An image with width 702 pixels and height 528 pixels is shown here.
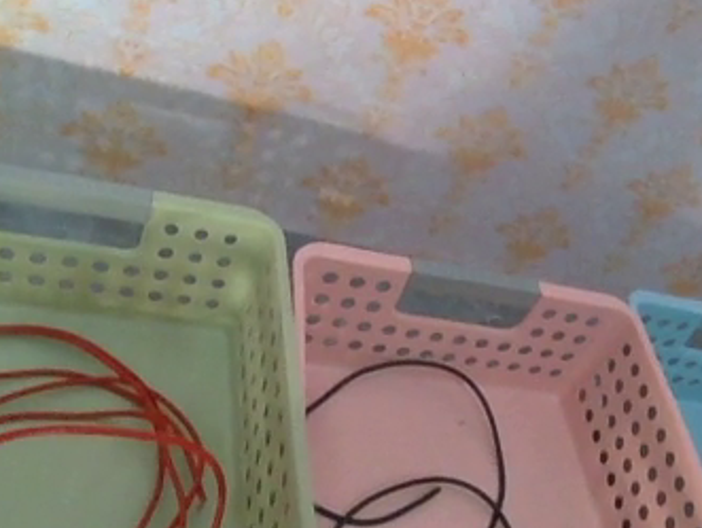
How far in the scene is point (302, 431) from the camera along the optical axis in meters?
0.34

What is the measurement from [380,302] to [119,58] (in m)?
0.20

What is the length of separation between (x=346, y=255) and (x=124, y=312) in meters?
0.12

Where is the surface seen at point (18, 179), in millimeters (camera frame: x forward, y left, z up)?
(392, 150, 38)

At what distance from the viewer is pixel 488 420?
490 mm

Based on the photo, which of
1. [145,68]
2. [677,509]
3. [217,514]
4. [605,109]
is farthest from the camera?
[605,109]

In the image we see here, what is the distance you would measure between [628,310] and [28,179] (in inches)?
12.95

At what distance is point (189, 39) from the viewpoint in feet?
1.53

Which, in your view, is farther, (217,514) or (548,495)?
(548,495)

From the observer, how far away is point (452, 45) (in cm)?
47.9

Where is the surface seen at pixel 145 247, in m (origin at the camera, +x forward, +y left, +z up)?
(0.426, 0.102, 0.008)

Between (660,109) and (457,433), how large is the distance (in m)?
0.24

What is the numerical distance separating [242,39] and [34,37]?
0.11m

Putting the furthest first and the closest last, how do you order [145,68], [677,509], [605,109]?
[605,109] → [145,68] → [677,509]

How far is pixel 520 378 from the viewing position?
511 millimetres

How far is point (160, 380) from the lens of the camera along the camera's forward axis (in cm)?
43.3

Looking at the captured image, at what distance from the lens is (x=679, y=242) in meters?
0.60

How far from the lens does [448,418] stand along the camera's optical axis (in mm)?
481

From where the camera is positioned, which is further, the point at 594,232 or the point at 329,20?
the point at 594,232

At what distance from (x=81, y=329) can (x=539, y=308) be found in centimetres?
24.9

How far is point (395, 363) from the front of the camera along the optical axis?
0.49m

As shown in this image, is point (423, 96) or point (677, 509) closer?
point (677, 509)

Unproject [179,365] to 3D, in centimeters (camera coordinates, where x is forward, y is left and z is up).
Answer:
(44.2, 8.9, -5.4)
